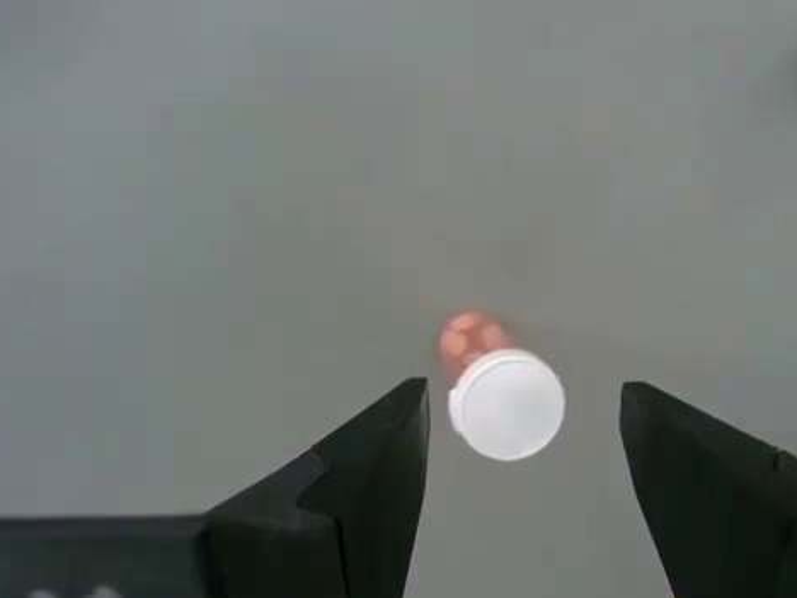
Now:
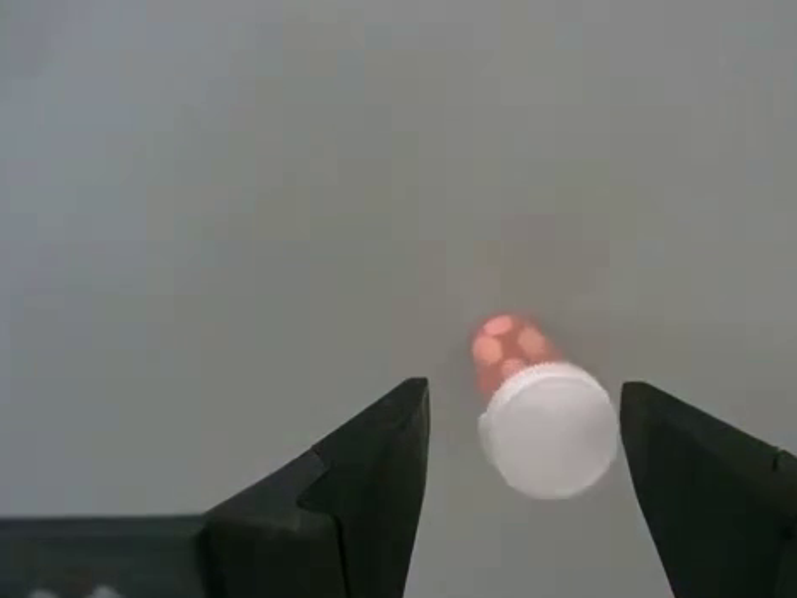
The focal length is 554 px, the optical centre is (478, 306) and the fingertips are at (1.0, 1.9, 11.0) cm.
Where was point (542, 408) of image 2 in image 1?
[501, 385]
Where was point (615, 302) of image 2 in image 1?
[565, 307]
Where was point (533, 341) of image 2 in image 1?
[493, 333]
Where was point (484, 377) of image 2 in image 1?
[450, 367]
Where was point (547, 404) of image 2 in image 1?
[504, 381]
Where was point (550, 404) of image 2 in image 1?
[507, 381]
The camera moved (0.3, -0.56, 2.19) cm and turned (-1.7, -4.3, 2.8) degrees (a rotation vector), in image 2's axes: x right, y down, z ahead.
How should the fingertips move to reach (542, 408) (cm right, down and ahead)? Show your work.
In image 1: (501, 385)
Lens distortion: small
With the camera's turn undone = (501, 385) rotated by (1.7, 4.3, -2.8) degrees = (546, 366)
Shift in y = 366 - 408 = -42 px
Pixels from centre = 366 - 306 = 60 px
Depth = (focal length * move down - pixels from centre * move ahead) / shift = (554 * (-0.56) - 60 * 2.19) / (-42) = (-310.24 - 131.4) / (-42) = -441.64 / (-42) = 10.5 cm
Right of the camera = (x - centre x) * depth / focal length = (542 - 478) * 10.5 / 554 = 1.2 cm
Down from the camera = (y - centre y) * depth / focal length = (408 - 306) * 10.5 / 554 = 1.9 cm
Offset = (right, down, depth) - fingertips = (1.2, 1.9, 10.5) - (1.0, 1.9, 11.0) = (0.2, 0.0, -0.5) cm
Would the fingertips close on that exact spot? yes
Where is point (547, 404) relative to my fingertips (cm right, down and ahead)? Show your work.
In image 1: (504, 381)
Lens distortion: small
With the camera's turn undone = (504, 381) rotated by (1.7, 4.3, -2.8) degrees = (549, 362)
Shift in y = 362 - 404 = -42 px
Pixels from centre = 362 - 306 = 56 px
Depth = (focal length * move down - pixels from centre * move ahead) / shift = (554 * (-0.56) - 56 * 2.19) / (-42) = (-310.24 - 122.64) / (-42) = -432.88 / (-42) = 10.3 cm
Right of the camera = (x - centre x) * depth / focal length = (547 - 478) * 10.3 / 554 = 1.3 cm
Down from the camera = (y - centre y) * depth / focal length = (404 - 306) * 10.3 / 554 = 1.8 cm
Offset = (right, down, depth) - fingertips = (1.3, 1.8, 10.3) - (1.0, 1.9, 11.0) = (0.3, -0.1, -0.7) cm
Would the fingertips close on that exact spot? yes
